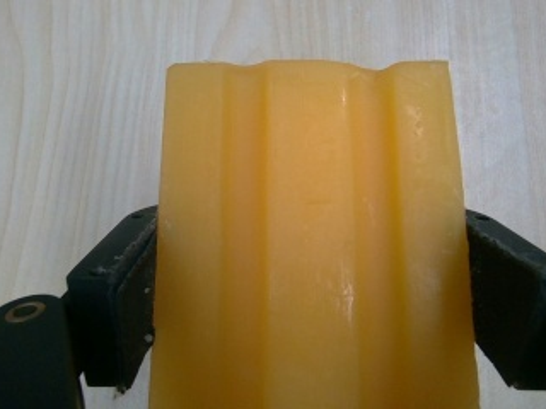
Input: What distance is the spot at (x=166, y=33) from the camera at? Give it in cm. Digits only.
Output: 19.4
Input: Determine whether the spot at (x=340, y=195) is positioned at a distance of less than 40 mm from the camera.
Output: nope
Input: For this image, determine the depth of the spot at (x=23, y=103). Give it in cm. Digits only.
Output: 19.1
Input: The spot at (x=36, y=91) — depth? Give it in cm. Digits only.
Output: 19.2
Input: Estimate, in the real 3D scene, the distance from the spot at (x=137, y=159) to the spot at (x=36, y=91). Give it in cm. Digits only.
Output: 6.8
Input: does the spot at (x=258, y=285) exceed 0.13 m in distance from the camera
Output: nope
